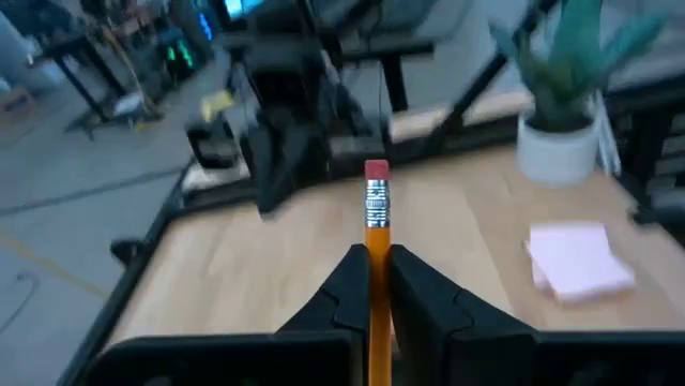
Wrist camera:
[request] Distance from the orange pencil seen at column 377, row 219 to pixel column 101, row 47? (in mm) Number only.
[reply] 4886
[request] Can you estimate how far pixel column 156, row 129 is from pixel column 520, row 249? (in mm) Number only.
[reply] 3924
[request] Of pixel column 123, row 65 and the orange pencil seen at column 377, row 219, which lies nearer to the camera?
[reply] orange pencil seen at column 377, row 219
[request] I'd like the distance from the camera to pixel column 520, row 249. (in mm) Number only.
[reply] 416
